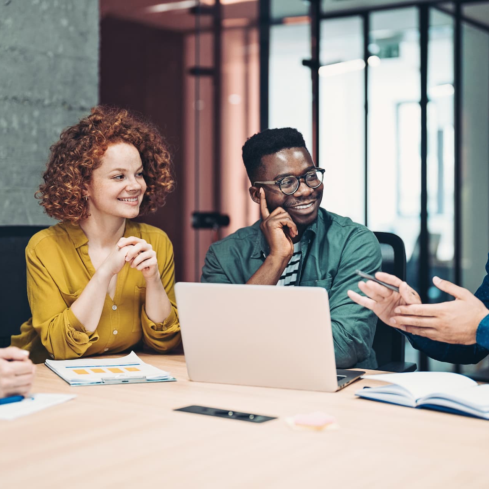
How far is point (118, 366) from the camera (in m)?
1.832
